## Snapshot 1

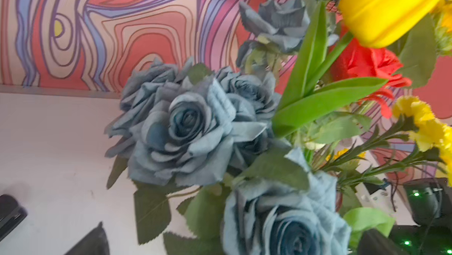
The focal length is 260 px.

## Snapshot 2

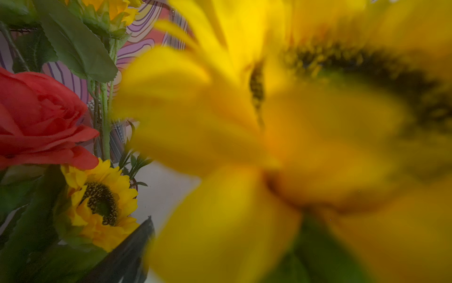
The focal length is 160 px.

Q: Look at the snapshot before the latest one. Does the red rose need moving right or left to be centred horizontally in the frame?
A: left
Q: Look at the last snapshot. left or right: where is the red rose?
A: left
